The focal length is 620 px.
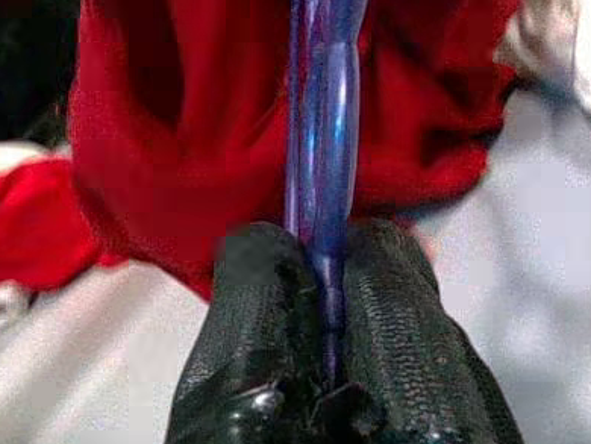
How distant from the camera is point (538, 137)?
26.1cm

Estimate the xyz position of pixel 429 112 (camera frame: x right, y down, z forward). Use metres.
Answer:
(0.053, -0.044, 0.247)

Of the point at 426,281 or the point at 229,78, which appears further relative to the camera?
the point at 229,78

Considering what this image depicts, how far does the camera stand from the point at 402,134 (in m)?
0.245

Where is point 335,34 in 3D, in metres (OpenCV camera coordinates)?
(0.005, -0.026, 0.085)

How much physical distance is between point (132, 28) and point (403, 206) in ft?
0.451

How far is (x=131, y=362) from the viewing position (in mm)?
329

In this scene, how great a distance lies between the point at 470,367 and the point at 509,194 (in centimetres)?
19.4

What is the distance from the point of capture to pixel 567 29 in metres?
0.257

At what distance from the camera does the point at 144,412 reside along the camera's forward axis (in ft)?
0.936

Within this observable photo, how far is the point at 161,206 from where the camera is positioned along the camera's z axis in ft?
0.710

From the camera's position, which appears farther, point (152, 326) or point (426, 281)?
point (152, 326)

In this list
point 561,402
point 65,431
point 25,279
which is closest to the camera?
point 561,402

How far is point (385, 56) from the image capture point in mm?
233

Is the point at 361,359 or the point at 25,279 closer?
the point at 361,359

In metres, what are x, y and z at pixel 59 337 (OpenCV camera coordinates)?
(-0.158, 0.077, 0.407)

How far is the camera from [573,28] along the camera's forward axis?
0.837ft

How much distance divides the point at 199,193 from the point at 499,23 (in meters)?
0.135

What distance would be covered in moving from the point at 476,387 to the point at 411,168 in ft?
0.637

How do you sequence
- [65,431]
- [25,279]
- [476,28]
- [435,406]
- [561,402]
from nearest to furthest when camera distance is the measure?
1. [435,406]
2. [561,402]
3. [476,28]
4. [65,431]
5. [25,279]

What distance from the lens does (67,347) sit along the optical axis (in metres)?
0.389

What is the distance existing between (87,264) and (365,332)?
1.453 feet
